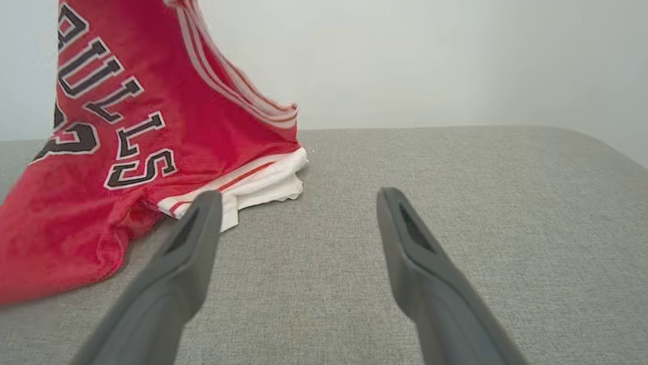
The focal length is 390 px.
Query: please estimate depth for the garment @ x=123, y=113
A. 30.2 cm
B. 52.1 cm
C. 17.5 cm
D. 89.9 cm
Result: A
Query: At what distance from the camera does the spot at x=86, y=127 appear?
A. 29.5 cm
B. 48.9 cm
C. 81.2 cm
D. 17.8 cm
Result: A
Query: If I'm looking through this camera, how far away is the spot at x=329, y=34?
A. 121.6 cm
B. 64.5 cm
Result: B
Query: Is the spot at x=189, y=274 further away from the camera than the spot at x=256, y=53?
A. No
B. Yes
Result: A
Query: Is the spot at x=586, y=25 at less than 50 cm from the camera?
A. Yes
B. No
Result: B
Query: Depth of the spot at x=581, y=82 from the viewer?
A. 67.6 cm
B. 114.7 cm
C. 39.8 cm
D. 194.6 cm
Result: A
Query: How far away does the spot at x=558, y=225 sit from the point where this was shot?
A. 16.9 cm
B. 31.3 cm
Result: B
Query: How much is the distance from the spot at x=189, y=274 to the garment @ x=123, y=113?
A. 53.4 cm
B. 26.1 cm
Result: B
